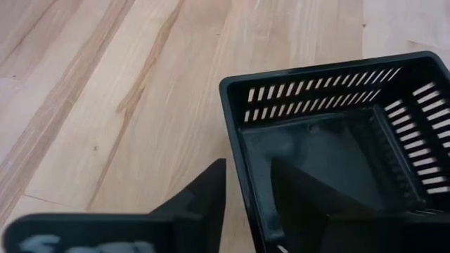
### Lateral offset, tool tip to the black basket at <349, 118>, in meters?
Estimate: 0.092m right.

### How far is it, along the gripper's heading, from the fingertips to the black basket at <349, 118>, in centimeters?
The black basket at <349, 118> is 8.5cm ahead.

